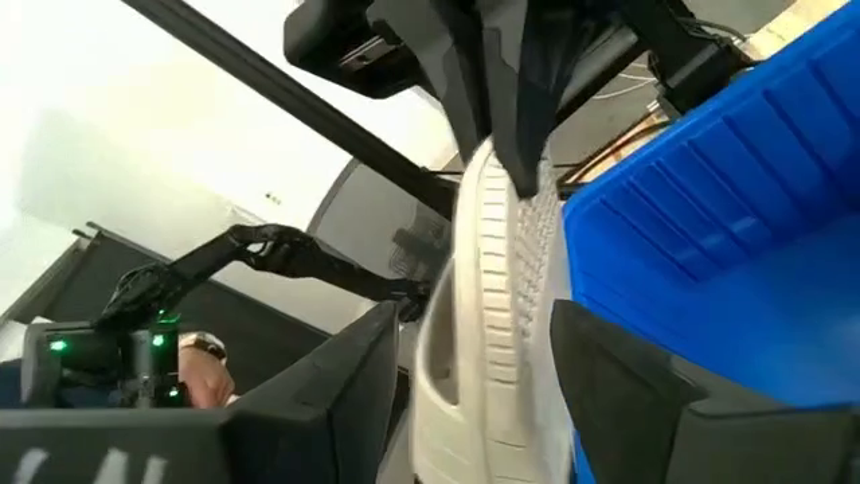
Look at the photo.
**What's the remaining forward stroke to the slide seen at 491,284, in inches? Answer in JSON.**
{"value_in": 0.8}

